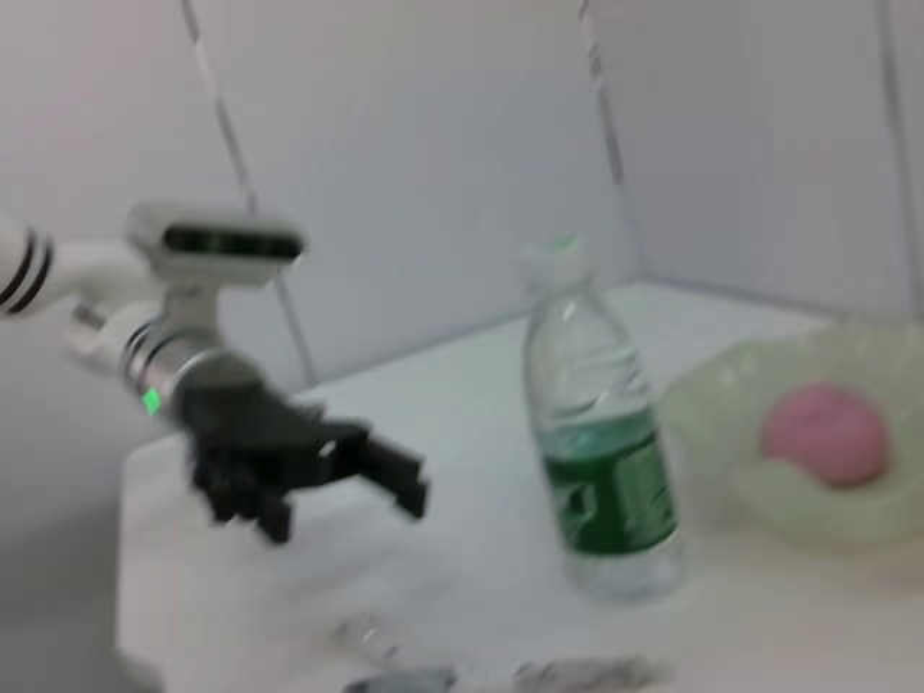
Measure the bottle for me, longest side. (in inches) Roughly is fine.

7 inches

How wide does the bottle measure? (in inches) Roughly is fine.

2 inches

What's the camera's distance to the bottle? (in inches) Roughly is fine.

16 inches

